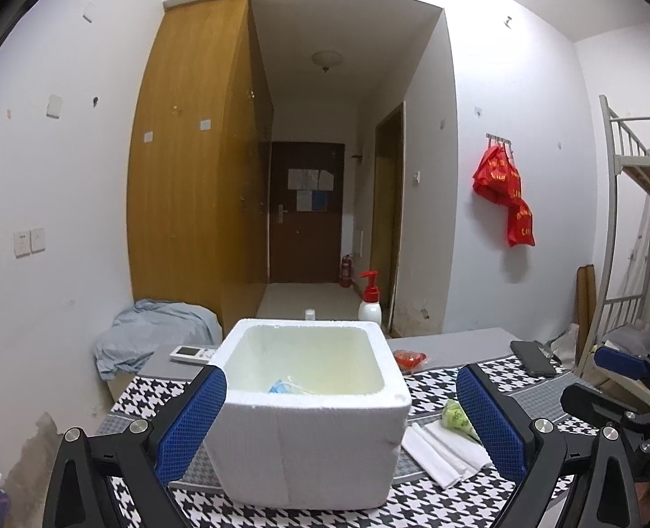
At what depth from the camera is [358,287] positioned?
3.600 meters

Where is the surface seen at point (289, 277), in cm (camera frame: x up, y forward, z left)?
(-19.0, 406.2, 51.7)

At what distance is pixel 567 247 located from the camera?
1517mm

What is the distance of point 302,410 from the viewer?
18.1 cm

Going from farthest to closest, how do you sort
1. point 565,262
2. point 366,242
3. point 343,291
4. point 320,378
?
1. point 343,291
2. point 366,242
3. point 565,262
4. point 320,378

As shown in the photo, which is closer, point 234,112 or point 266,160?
point 234,112

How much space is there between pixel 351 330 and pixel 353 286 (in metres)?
3.552

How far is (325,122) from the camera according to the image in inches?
146.31

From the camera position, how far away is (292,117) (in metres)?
3.656

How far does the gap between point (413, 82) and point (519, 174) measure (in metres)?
1.131

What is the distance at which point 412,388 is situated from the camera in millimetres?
447

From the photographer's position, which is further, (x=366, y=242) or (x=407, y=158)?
(x=366, y=242)

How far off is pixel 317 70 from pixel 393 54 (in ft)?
2.787

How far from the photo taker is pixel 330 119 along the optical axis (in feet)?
12.173

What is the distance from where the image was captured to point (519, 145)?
1.341 metres

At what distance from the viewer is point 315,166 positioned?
3.823m

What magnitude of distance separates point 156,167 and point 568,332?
9.886 ft

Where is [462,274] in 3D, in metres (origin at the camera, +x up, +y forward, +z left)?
(-0.050, 1.449, -0.776)

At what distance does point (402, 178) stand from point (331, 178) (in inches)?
74.35

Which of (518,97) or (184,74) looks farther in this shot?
(518,97)

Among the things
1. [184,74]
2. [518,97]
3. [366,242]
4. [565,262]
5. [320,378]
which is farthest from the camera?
[366,242]

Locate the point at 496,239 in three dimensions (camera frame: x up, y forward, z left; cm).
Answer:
(16.3, 143.2, -101.5)

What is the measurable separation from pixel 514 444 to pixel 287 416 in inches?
6.46
